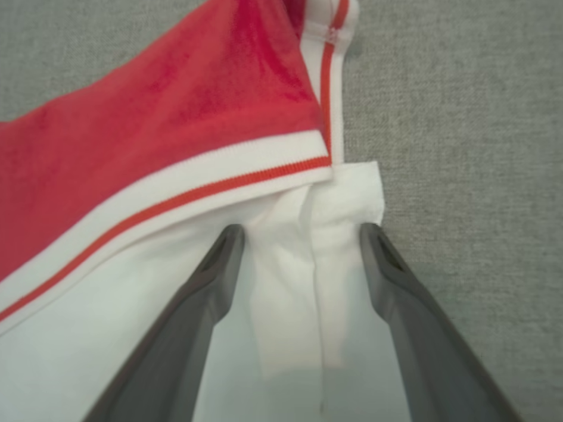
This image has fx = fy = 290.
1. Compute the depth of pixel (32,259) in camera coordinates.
about 4.2in
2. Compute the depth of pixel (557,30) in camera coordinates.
about 3.5in
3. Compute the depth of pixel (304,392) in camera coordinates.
about 3.7in
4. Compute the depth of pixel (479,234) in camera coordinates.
about 3.5in
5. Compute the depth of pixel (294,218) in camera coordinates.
about 3.7in
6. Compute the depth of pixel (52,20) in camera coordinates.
about 5.5in
